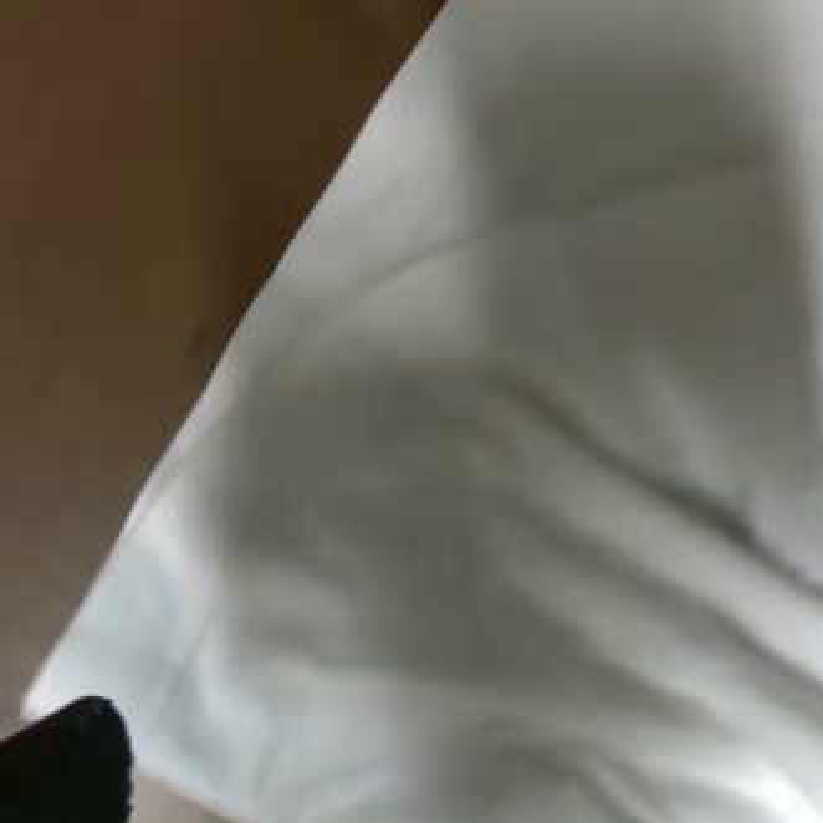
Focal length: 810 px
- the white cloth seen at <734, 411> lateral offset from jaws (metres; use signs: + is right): 0.066
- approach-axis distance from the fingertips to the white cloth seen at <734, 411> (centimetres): 12.4
